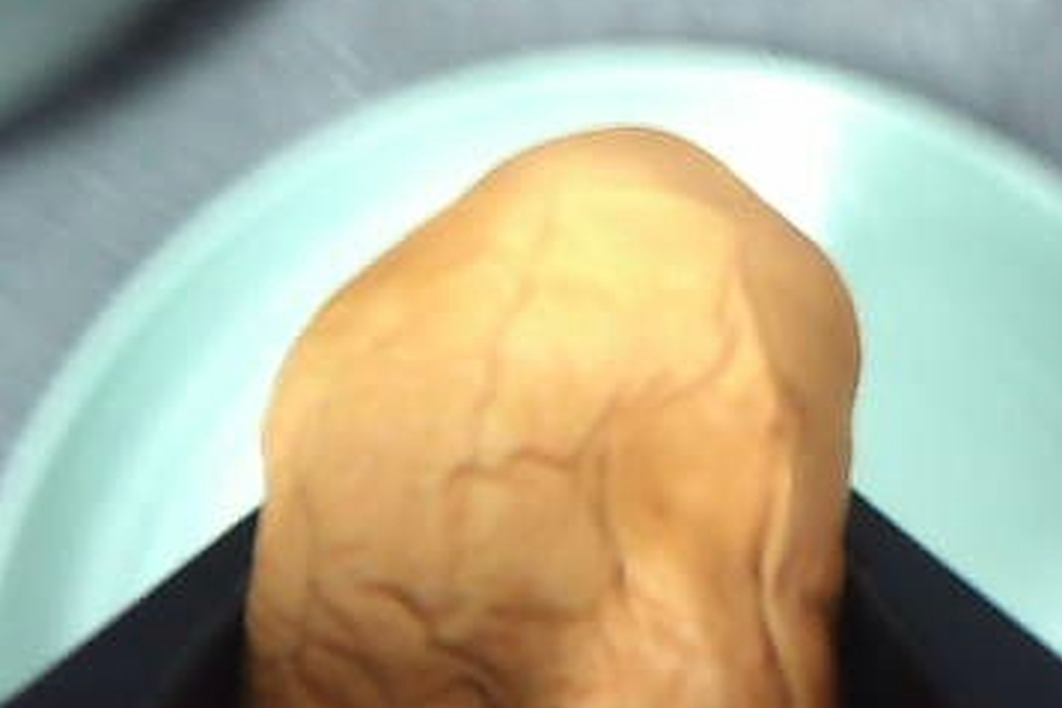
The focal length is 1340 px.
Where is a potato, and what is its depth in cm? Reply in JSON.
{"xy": [542, 676], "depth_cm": 8.5}
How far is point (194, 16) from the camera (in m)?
0.27
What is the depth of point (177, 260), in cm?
21.9
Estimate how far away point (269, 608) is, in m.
0.09
